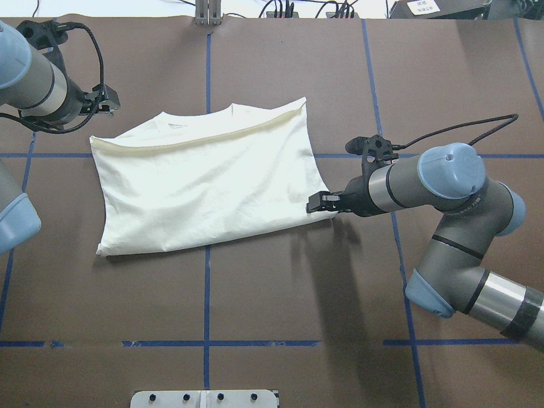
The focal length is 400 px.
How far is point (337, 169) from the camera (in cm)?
89.2
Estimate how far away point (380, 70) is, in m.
0.984
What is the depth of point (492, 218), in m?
0.576
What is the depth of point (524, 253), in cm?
82.7
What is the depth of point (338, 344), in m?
0.759
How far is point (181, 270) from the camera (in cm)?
80.7
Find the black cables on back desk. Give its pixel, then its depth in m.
(280, 6), 1.137 m
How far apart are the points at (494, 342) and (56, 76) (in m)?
0.890
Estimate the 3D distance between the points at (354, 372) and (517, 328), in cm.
28.8
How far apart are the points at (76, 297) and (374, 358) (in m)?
0.588
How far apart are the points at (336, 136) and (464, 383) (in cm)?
55.7
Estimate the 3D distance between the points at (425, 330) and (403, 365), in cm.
8.2
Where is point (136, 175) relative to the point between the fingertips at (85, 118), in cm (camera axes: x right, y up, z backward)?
6.1, -9.0, -14.8
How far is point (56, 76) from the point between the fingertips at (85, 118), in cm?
21.1
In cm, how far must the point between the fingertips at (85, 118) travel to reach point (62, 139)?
22.7
